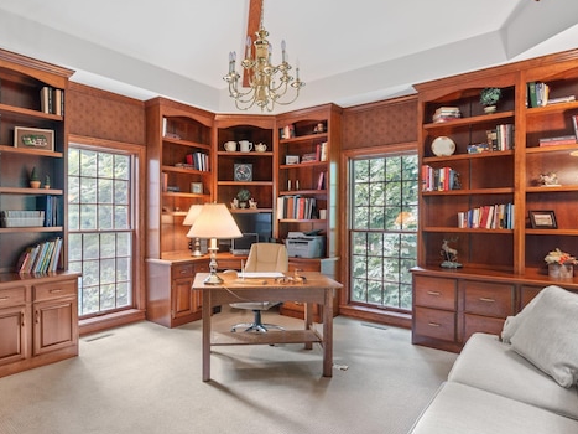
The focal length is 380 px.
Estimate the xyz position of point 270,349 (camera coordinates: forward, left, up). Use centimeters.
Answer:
(379, 20, -131)

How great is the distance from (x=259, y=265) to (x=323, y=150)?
177 centimetres

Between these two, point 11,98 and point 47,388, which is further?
point 11,98

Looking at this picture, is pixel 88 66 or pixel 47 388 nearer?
pixel 47 388

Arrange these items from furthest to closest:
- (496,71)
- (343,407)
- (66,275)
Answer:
(496,71)
(66,275)
(343,407)

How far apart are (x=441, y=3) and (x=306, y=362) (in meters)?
3.43

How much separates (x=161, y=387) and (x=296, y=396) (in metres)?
1.03

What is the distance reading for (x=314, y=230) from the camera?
5.21 meters

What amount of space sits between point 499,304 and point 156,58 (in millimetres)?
4273

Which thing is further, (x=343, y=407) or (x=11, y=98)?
(x=11, y=98)

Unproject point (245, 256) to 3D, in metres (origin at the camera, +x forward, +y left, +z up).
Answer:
(5.02, 0.59, -0.52)

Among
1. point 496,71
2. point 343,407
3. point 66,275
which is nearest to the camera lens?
point 343,407

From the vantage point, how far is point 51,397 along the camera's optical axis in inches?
103

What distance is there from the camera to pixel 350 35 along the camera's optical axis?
409 centimetres

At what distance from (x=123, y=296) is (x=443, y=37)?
453 cm

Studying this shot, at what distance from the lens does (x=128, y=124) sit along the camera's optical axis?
4414 millimetres

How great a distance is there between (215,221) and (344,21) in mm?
2438

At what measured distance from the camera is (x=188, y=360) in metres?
3.41

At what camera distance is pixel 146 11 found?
355 cm

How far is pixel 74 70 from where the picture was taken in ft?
11.6

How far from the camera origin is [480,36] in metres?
3.86

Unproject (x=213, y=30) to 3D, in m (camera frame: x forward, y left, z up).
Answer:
(4.09, 0.84, 2.03)

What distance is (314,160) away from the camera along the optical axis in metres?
5.13
